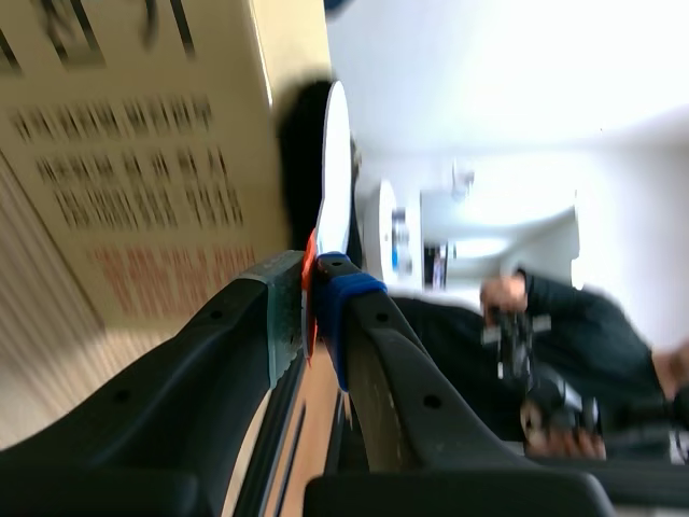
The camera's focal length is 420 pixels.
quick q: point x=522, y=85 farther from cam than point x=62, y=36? Yes.
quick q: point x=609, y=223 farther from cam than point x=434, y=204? No.
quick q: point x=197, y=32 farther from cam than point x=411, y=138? No.
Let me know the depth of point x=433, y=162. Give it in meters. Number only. 2.52
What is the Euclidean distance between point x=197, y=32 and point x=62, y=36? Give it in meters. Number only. 0.04
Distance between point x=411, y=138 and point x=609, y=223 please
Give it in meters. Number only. 1.19
